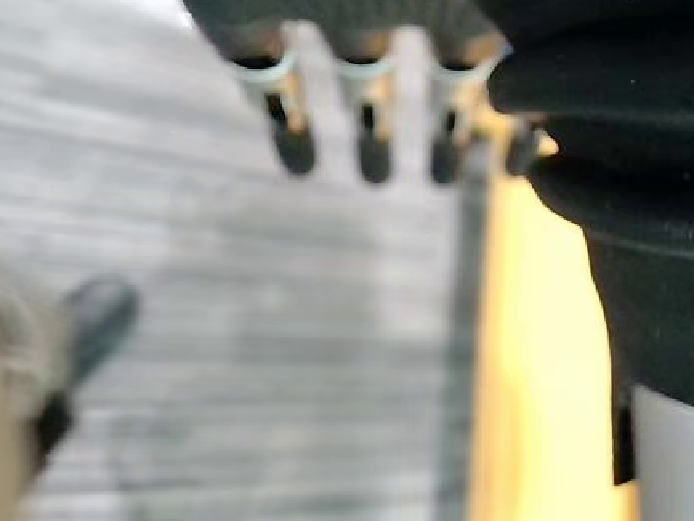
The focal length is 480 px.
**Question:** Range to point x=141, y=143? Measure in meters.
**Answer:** Maybe 0.590 m.

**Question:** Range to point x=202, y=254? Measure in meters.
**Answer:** Maybe 0.595 m.

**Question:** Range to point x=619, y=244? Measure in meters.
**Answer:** Maybe 0.068 m.

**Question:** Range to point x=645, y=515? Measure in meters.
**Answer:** Maybe 0.077 m.

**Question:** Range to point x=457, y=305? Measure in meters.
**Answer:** Maybe 0.692 m.

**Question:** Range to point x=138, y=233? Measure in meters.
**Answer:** Maybe 0.577 m.

